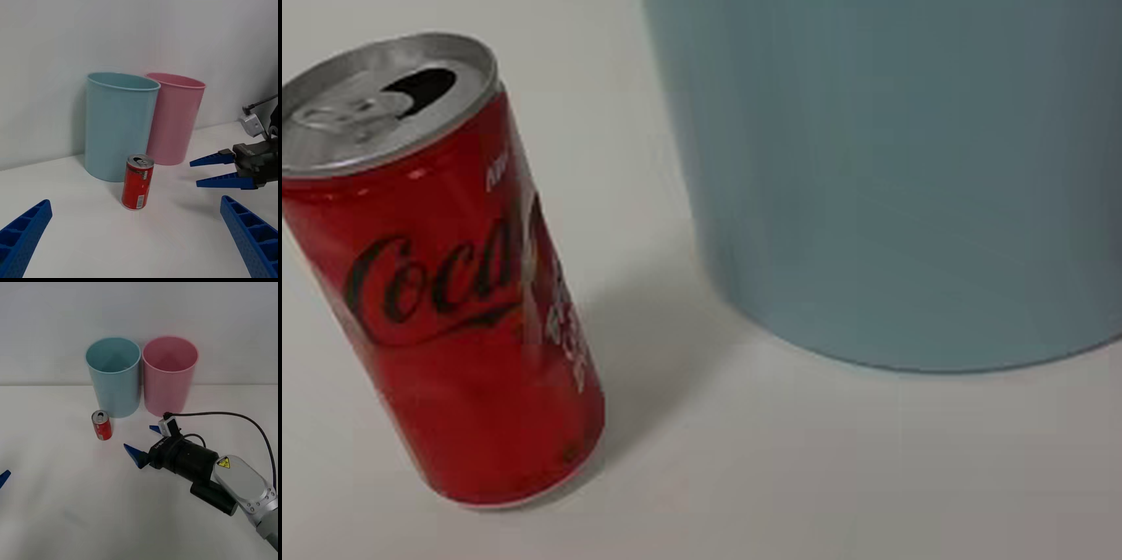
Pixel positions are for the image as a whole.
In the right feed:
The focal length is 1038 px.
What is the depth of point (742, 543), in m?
0.234
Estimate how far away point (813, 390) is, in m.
0.265
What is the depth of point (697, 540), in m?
0.237
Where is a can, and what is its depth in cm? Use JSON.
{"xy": [438, 277], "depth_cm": 20.8}
